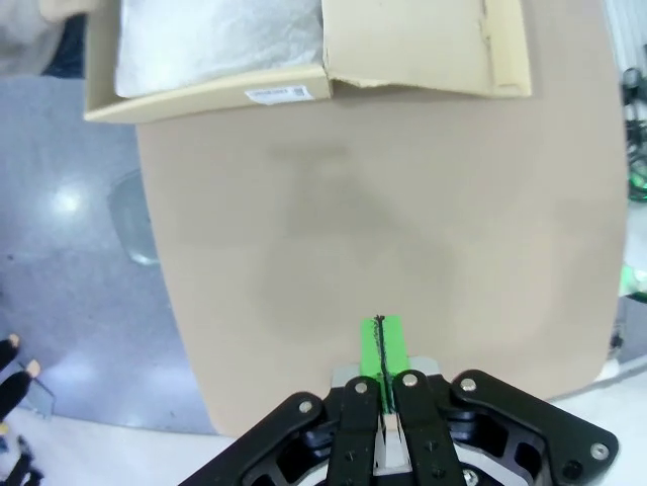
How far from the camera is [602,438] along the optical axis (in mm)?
66

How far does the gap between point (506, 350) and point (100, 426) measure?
2191 millimetres

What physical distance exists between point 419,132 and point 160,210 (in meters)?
0.30

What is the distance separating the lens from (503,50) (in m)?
0.31

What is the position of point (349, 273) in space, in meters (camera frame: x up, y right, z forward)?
(-0.028, 0.027, 0.408)

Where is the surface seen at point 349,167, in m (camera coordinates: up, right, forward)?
(0.085, 0.025, 0.377)

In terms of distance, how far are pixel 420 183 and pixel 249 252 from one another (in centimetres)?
20.2

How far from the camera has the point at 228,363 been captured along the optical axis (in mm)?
448

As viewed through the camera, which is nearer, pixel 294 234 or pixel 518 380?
pixel 294 234

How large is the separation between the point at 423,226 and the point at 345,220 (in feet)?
0.28

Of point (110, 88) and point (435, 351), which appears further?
point (435, 351)

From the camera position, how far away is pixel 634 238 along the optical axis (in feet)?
1.55

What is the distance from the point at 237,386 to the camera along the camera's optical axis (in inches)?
18.00

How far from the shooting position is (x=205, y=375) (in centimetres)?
45.6

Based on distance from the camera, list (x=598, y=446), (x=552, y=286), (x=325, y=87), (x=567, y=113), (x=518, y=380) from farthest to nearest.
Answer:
(x=518, y=380) → (x=552, y=286) → (x=567, y=113) → (x=325, y=87) → (x=598, y=446)

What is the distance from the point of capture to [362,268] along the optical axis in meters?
0.41

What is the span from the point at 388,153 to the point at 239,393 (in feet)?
1.17

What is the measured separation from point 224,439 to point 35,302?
1.24 meters

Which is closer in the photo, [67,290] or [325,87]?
[325,87]

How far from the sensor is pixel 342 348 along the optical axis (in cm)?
43.4

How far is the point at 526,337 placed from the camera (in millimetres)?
423

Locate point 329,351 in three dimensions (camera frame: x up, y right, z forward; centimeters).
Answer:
(-12.5, 0.5, 43.6)

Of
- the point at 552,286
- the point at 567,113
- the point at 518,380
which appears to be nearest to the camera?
the point at 567,113
